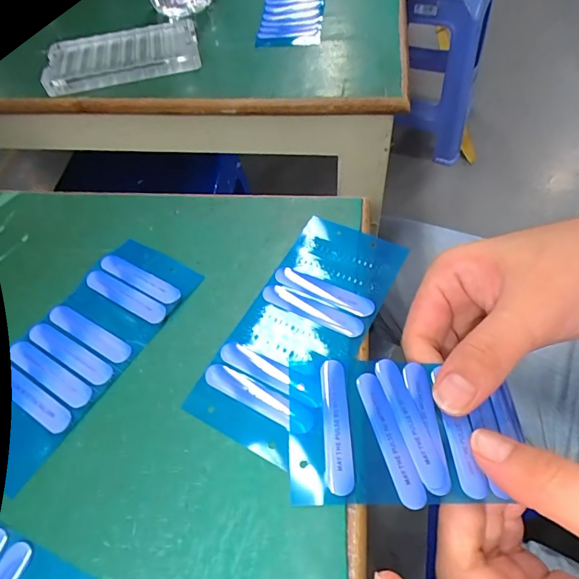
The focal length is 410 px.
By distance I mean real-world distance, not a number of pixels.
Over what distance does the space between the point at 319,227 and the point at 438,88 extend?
5.245 feet

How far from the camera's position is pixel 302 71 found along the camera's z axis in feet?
1.05

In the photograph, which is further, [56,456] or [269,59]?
[269,59]

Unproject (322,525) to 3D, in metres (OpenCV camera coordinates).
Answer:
(0.011, 0.082, 0.143)

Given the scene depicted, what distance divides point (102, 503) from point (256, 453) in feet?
0.20

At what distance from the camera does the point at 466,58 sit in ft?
4.17

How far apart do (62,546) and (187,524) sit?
45 millimetres

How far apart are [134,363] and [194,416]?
1.52 inches

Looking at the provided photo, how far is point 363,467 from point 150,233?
6.40 inches

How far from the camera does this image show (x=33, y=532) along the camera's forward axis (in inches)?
5.91

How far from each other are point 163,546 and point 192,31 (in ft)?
1.26

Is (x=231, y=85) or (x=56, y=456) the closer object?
(x=56, y=456)

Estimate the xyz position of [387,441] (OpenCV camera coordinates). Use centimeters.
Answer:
(3.7, 5.8, 15.7)

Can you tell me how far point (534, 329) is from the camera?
15.8 centimetres

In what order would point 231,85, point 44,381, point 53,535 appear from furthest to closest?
1. point 231,85
2. point 44,381
3. point 53,535

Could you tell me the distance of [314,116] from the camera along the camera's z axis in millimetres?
305

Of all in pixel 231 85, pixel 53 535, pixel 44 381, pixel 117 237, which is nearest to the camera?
pixel 53 535

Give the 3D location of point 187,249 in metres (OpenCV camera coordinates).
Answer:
(-0.055, -0.021, 0.222)

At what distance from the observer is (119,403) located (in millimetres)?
174

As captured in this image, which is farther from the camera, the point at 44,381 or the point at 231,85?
the point at 231,85

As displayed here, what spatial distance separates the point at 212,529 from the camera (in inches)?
5.72

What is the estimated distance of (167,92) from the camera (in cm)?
34.0

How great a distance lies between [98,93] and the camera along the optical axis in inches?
12.87
